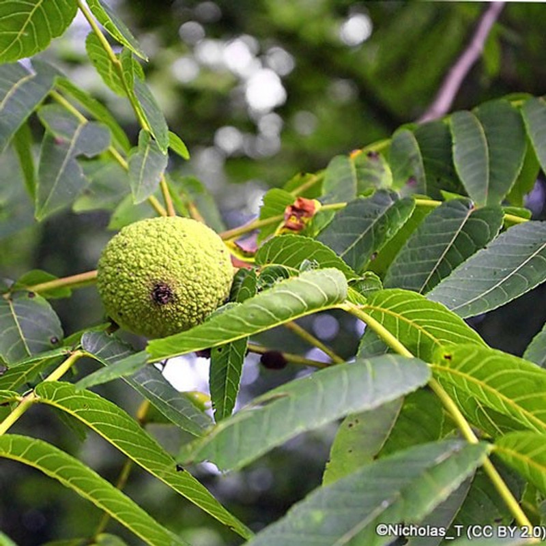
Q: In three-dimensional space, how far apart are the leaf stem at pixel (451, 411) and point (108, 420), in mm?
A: 117 millimetres
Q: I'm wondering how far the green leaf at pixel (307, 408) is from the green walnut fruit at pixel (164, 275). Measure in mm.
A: 148 millimetres
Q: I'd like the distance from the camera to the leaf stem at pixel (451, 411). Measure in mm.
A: 415 millimetres
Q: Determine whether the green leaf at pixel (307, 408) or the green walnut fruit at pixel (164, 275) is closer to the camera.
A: the green leaf
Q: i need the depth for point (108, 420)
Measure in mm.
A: 445 millimetres
